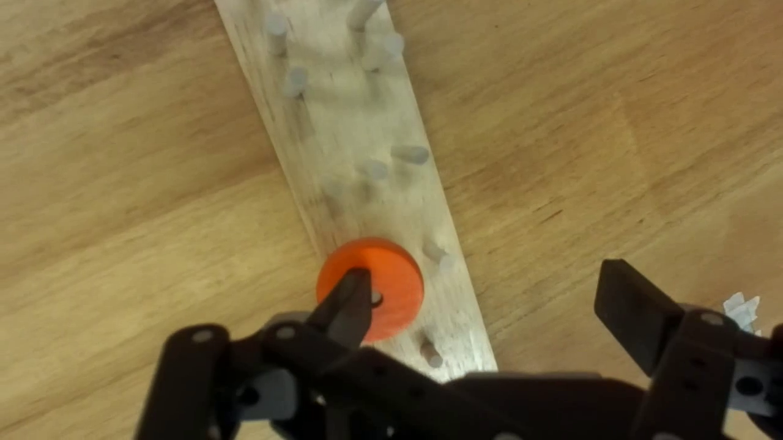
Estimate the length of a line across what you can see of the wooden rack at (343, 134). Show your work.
Real span ≈ 5.6 cm
Edges: (297, 205), (433, 157)
Span in pixels = √((433 − 297)² + (205 − 157)²) = 144 px
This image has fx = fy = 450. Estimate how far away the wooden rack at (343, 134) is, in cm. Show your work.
Distance from the camera = focal length × real span ÷ span in pixels = 450 × 5.6 ÷ 144 = 17.5 cm
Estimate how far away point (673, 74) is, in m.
0.200
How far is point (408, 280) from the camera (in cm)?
15.9
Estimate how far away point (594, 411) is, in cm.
8.6
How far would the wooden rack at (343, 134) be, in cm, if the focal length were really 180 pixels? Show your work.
Distance from the camera = focal length × real span ÷ span in pixels = 180 × 5.6 ÷ 144 = 7.0 cm
